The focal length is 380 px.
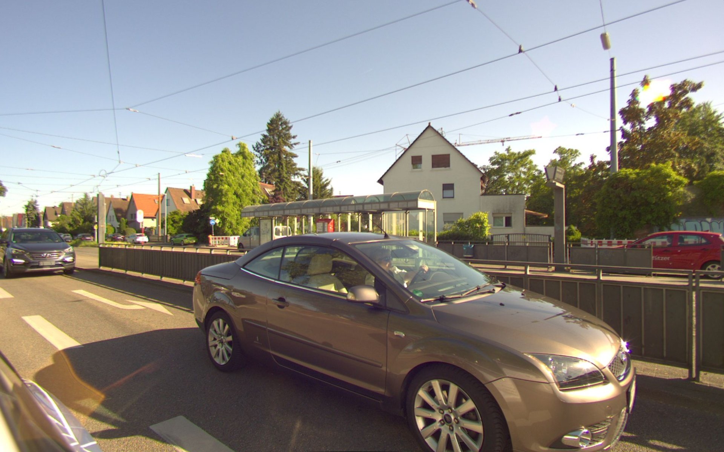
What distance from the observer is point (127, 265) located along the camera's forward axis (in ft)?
40.9

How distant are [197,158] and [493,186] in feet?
129

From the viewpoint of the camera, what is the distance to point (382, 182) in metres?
38.6

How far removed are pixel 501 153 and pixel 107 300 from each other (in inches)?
2296

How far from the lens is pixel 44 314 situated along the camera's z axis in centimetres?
693

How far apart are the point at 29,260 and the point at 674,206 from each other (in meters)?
26.9

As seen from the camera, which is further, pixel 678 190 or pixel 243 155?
pixel 243 155

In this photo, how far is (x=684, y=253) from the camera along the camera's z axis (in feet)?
38.8

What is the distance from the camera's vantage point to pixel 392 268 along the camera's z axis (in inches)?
158

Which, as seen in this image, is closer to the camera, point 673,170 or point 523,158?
point 673,170

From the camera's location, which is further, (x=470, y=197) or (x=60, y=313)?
(x=470, y=197)

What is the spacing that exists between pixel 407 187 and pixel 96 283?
28975 mm

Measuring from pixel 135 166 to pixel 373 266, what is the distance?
21545 mm

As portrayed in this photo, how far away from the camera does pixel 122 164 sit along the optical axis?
20605mm

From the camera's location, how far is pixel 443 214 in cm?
3594

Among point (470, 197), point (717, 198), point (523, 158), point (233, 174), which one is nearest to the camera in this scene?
point (717, 198)

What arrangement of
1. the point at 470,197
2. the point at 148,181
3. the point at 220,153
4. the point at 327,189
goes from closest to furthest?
1. the point at 148,181
2. the point at 470,197
3. the point at 220,153
4. the point at 327,189

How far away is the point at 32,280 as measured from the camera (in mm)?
12265

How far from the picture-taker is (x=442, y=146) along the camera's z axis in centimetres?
3593

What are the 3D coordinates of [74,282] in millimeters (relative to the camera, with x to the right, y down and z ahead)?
(-8542, 1710, 11403)

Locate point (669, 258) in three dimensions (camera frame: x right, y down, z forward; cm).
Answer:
(1005, 107, 1209)

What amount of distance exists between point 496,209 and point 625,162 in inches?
473

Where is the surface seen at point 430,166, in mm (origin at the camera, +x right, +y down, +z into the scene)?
(7179, -5500, 36308)
